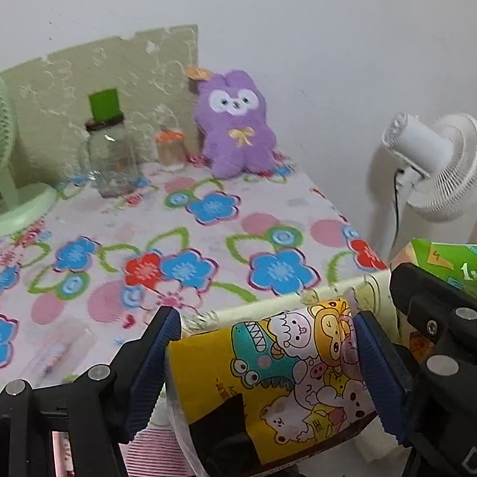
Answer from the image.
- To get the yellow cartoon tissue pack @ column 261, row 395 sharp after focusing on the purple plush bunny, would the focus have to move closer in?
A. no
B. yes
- B.
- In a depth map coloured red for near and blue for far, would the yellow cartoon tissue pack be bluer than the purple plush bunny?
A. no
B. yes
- A.
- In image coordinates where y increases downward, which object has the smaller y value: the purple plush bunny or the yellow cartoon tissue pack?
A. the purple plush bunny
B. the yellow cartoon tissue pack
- A.
